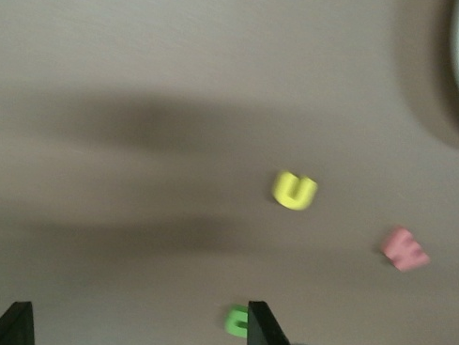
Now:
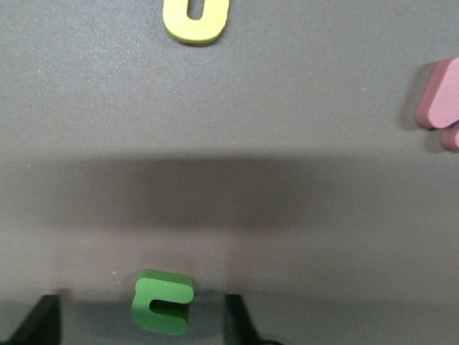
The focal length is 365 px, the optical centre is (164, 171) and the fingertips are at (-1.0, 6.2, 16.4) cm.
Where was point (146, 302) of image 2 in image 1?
[233, 321]
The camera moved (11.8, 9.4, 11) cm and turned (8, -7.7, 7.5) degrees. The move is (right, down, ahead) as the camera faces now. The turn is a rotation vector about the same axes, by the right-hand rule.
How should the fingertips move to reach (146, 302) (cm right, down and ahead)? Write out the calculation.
Same point in image 1: (233, 321)
Lens distortion: small
Without the rotation = (233, 321) rotated by (-8, 7.7, -7.5) degrees = (318, 377)
Parallax in x = 318 − 146 = 172 px
Pixels from centre = 318 − 164 = 154 px
Depth = (focal length × move right − pixels from centre × move ahead) ÷ parallax = (365 × 11.8 − 154 × 11) ÷ 172 = (4307 − 1694) ÷ 172 = 2613 ÷ 172 = 15.2 cm
Right of the camera = (x − centre x) × depth ÷ focal length = (146 − 164) × 15.2 ÷ 365 = -0.7 cm
Down from the camera = (y − centre y) × depth ÷ focal length = (302 − 171) × 15.2 ÷ 365 = 5.5 cm
Offset = (right, down, depth) − fingertips = (-0.7, 5.5, 15.2) − (-1.0, 6.2, 16.4) = (0.3, -0.7, -1.2) cm
Would closing now pinch that exact spot? yes
